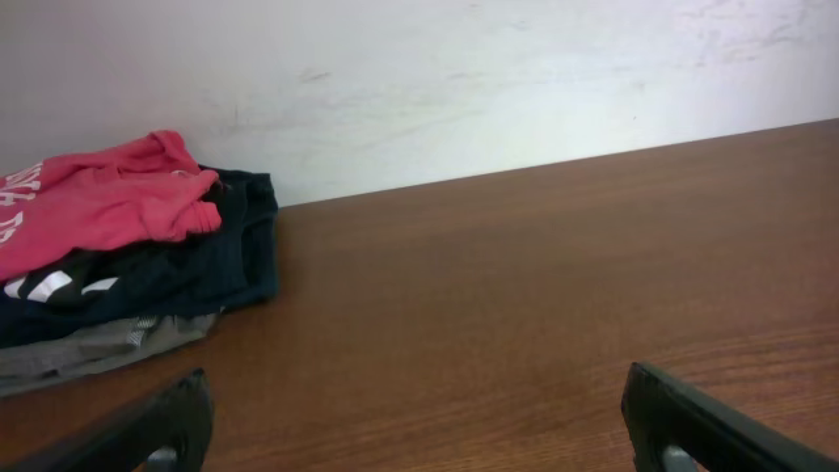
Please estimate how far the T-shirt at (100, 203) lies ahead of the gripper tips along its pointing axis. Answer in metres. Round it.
0.28 m.

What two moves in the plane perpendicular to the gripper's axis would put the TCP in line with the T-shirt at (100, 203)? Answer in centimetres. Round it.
Left 29 cm and down 7 cm.

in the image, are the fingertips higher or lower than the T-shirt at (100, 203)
Lower.

